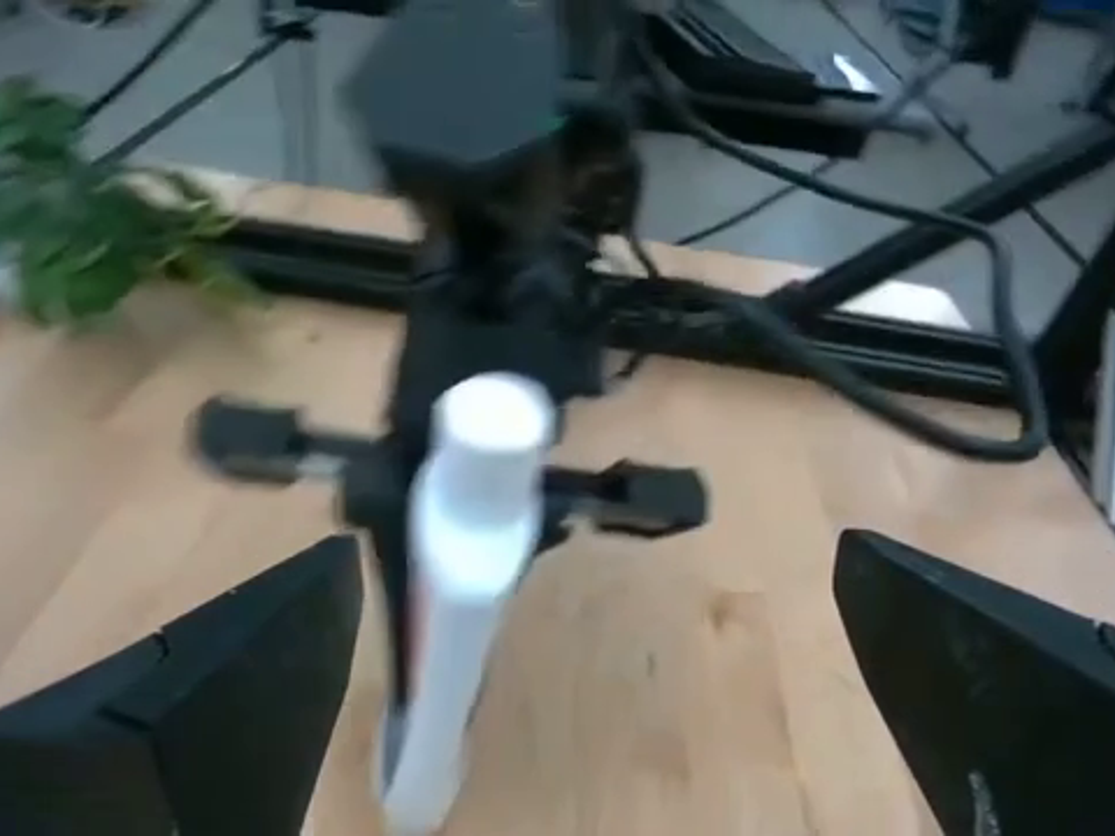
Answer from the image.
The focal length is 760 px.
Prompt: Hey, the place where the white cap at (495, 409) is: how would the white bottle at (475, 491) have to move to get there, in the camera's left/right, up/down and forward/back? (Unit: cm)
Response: right by 0.5, then up by 1.9, then forward by 0.0

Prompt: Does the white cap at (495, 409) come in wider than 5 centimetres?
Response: No.

